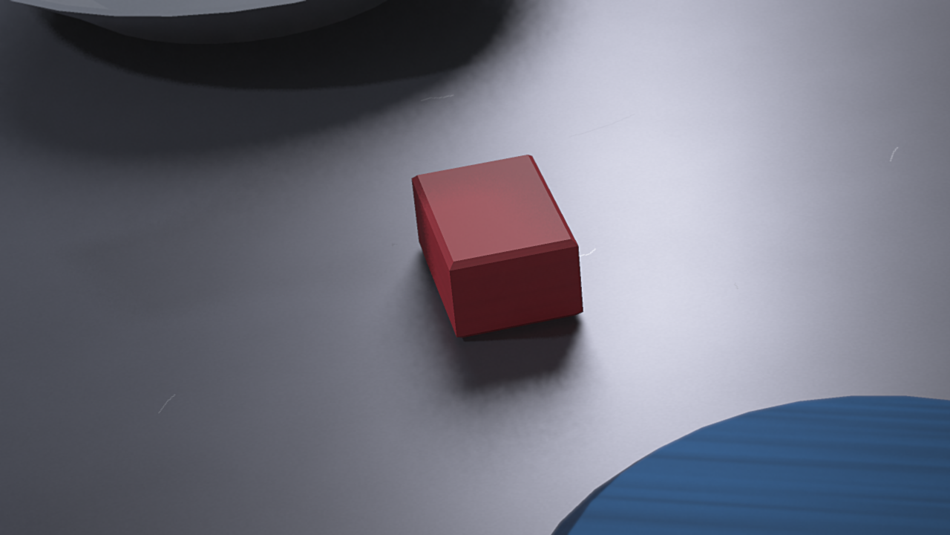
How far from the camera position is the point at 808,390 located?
1.445 feet

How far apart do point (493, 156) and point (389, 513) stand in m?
0.130

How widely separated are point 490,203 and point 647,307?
0.039 m

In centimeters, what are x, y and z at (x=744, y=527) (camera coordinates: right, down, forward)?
(2.7, 2.6, 23.4)

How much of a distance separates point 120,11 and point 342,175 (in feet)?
0.239

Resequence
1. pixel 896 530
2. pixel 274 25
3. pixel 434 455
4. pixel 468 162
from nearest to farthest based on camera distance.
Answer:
pixel 896 530 < pixel 434 455 < pixel 468 162 < pixel 274 25

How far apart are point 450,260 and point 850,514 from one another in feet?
0.749

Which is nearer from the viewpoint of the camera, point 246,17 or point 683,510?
point 683,510

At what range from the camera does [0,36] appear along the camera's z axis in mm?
604

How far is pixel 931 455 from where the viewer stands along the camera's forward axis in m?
0.242

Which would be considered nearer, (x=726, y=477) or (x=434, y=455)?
(x=726, y=477)

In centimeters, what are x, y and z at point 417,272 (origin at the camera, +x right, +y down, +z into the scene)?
(-1.2, 0.1, 48.8)

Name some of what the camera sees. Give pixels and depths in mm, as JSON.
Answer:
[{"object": "block", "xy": [497, 246], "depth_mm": 460}]

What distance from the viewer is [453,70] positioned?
1.855 feet

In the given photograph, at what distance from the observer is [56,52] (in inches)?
23.35

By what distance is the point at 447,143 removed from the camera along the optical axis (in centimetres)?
53.5

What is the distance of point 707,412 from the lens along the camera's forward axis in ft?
1.435

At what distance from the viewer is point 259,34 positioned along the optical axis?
583 mm
